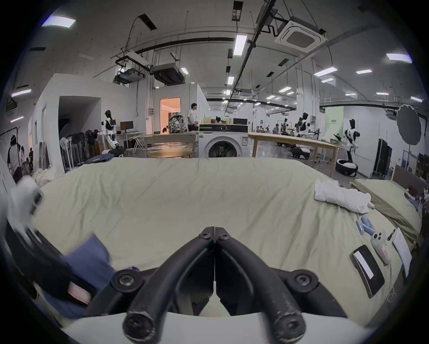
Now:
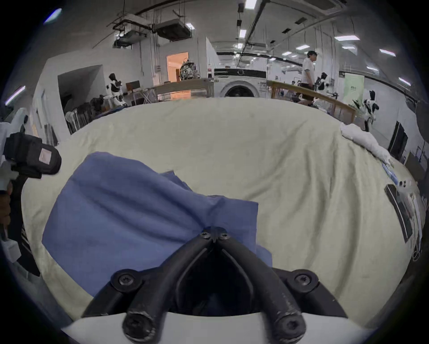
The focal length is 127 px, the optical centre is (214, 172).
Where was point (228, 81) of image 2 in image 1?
[212, 137]
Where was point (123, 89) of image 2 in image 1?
[117, 127]
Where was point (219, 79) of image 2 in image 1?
[204, 134]
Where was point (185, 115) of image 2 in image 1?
[163, 192]
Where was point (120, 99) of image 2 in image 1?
[113, 138]
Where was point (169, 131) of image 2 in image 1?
[147, 216]
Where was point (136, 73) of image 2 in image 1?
[131, 113]
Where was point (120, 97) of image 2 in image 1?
[113, 136]
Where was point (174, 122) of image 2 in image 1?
[153, 203]
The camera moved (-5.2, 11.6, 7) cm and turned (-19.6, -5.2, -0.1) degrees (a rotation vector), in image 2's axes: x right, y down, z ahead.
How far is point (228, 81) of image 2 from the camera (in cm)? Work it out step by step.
Match in image 1: (212, 137)
Lens distortion: too large to triangulate
Depth ≈ 114.7 cm
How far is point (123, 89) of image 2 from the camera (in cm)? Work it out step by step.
Match in image 1: (117, 127)
Lens distortion: too large to triangulate
Depth ≈ 362.7 cm
